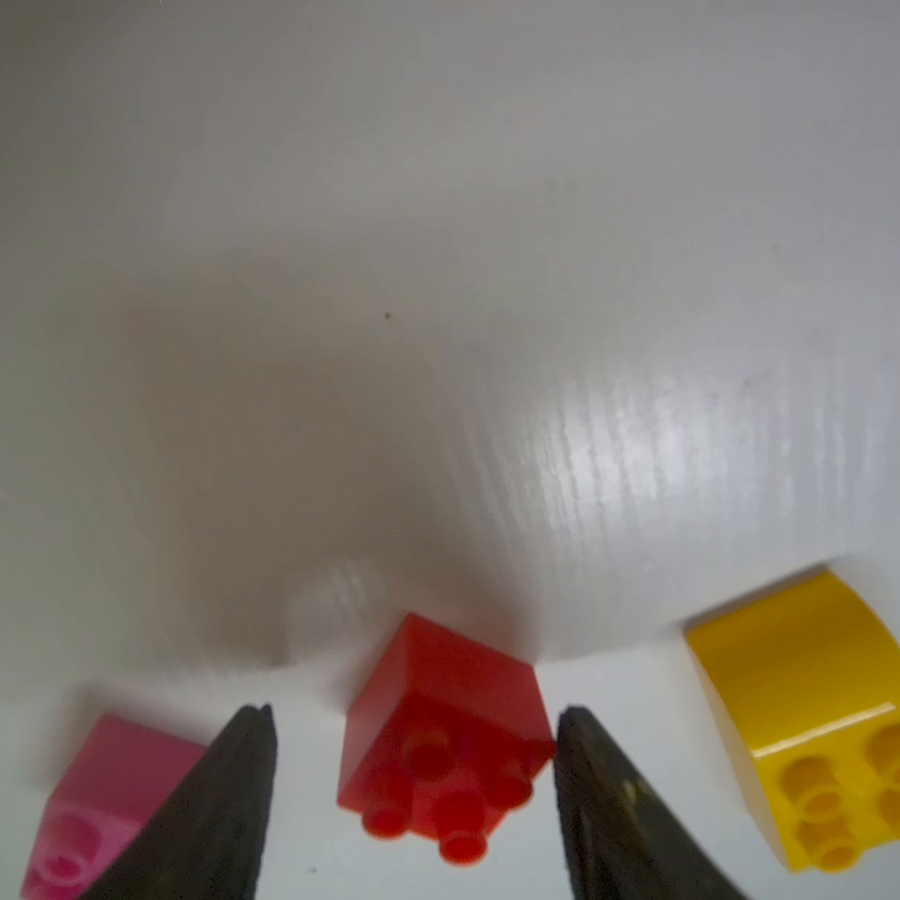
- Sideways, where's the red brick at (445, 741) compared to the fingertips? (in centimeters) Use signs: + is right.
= +0.5
